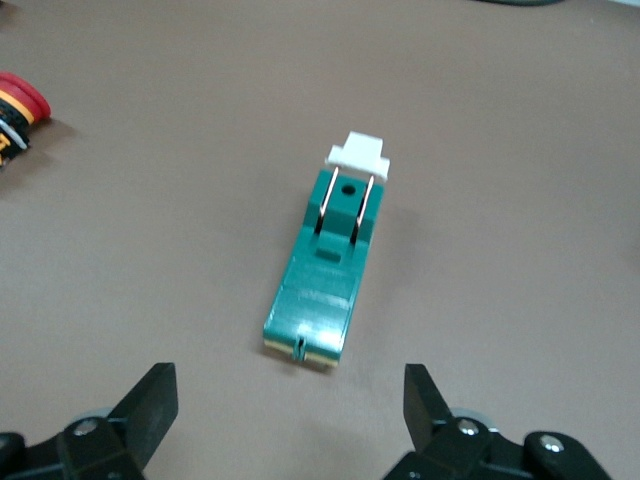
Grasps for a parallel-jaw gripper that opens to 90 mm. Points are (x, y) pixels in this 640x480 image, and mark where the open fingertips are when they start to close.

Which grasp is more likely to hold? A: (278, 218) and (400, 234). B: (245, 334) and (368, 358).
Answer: A

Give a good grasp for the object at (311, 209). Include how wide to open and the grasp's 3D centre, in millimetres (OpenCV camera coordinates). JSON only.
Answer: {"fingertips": [[282, 235], [382, 263]], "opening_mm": 65, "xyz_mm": [6, 3, 242]}

